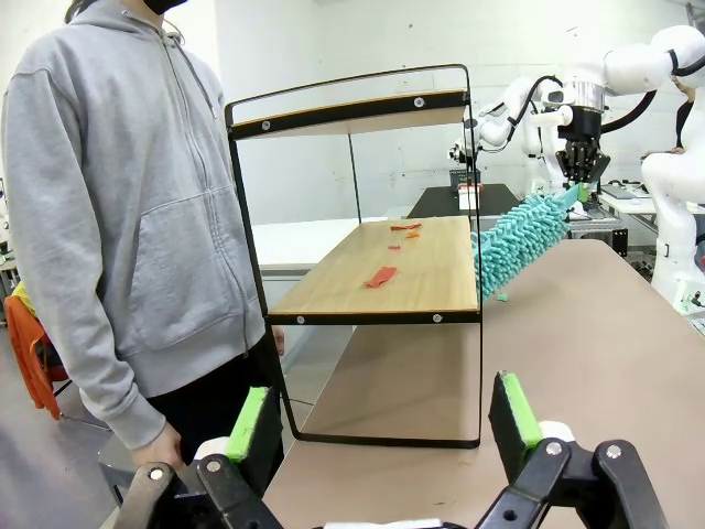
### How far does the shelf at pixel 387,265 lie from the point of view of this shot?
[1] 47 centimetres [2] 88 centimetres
1

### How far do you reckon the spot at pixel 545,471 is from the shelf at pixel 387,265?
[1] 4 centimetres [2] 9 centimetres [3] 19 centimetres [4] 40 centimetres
4

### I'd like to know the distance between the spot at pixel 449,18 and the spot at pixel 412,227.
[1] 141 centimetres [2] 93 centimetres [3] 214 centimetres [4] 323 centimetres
4

